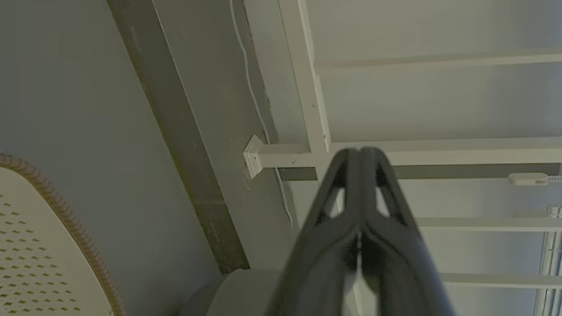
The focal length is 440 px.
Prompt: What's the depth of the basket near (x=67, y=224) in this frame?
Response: 440 millimeters.

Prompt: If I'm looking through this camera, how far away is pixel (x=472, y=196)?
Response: 1111 millimeters.

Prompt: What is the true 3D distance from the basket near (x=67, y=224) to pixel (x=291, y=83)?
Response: 737 millimeters.

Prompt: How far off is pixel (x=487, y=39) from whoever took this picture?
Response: 914 millimeters.

